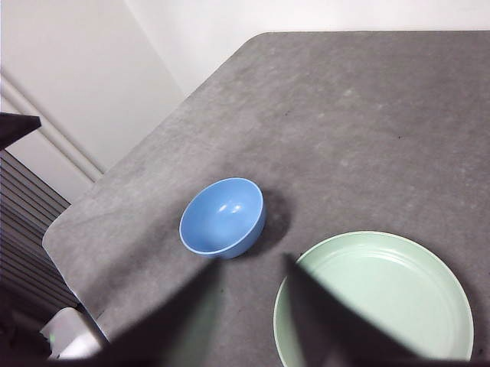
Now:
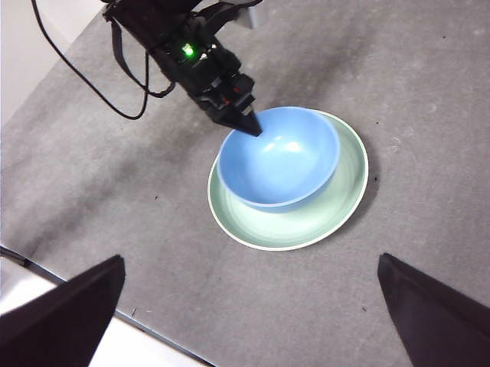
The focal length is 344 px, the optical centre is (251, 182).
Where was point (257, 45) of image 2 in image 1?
[356, 142]
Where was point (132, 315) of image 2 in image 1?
out of view
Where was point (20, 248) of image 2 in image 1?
[89, 305]
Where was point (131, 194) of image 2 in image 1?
hidden
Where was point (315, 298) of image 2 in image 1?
out of view
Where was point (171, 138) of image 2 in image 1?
hidden
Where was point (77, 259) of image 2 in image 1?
hidden
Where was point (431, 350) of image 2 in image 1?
on the gripper
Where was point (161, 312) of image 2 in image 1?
out of view
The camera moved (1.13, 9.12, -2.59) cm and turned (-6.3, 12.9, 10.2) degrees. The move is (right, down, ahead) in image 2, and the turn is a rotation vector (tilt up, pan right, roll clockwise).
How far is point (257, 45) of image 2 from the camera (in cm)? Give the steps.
Match in image 1: (356, 142)
Lens distortion: small
Corrected for the turn = (356, 142) rotated by (6.3, -12.9, -10.2) degrees = (265, 94)
Disparity in y = 94 - 45 = 49 px
Pixels from centre = 94 - 182 = -88 px
Depth = (focal length · move down - pixels from centre · move ahead) / disparity = (344 · 9.12 - (-88) · (-2.59)) / 49 = (3137.28 - 227.92) / 49 = 2909.36 / 49 = 59.4 cm
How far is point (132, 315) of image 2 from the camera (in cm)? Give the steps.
Match in image 1: out of view, so can't triangulate
Depth by eye ≈ 41.8 cm
